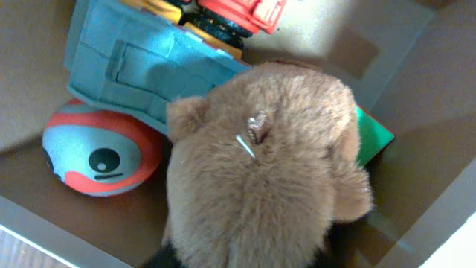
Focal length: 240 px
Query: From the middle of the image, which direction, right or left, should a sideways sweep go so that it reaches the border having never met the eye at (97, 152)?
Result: right
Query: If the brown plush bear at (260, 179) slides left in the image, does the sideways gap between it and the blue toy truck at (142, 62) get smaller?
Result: yes
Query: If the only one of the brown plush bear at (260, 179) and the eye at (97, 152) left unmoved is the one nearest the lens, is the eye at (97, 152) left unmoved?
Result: no
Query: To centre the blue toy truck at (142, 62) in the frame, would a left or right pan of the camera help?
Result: left
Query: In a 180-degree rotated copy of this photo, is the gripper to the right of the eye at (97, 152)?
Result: no
